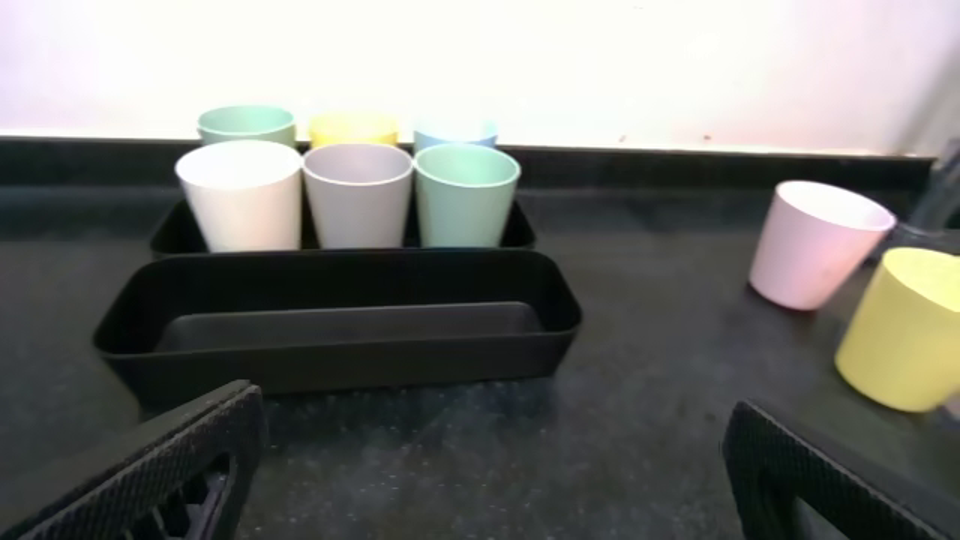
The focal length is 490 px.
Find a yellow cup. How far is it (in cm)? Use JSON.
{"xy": [911, 329], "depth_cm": 29.3}
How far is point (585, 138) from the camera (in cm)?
55.8
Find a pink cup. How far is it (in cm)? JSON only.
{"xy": [813, 242], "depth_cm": 37.2}
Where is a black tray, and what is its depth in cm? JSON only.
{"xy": [338, 321], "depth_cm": 33.6}
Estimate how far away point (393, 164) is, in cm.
37.5
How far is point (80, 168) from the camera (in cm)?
45.3
